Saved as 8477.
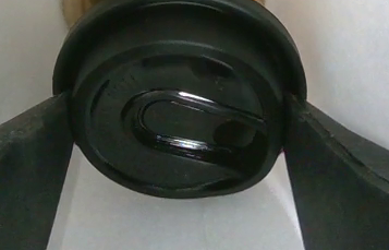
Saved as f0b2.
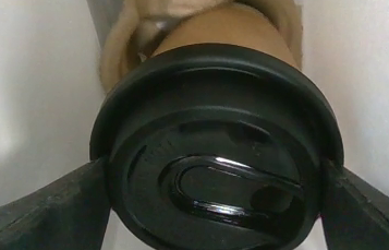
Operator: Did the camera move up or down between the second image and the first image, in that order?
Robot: Down.
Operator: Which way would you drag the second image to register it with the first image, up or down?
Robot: Up.
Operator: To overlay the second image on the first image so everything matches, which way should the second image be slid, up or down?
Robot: Up.
